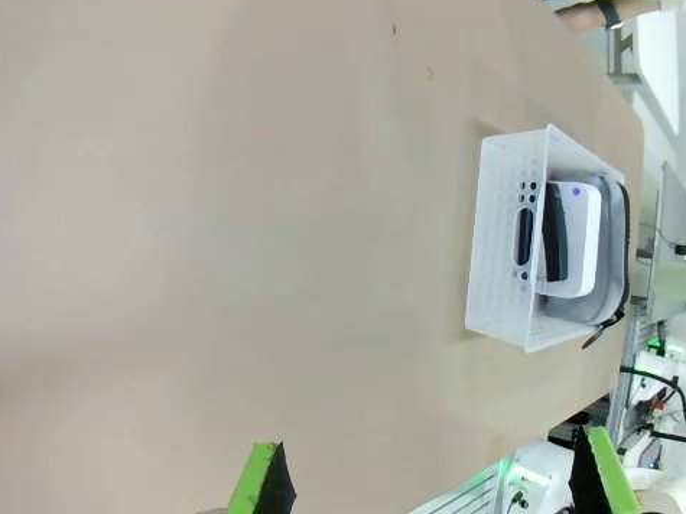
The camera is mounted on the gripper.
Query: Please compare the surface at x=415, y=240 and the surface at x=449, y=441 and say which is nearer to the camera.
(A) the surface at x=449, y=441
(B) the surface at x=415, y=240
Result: B
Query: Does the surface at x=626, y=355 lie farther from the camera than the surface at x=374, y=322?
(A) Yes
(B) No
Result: A
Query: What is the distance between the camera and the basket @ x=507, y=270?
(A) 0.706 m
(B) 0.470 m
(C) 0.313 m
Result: B
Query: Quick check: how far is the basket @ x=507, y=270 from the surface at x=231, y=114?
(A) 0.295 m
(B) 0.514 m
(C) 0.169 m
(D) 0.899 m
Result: A
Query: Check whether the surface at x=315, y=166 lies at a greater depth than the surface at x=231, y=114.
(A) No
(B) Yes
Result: B
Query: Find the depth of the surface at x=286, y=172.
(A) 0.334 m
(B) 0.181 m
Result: A
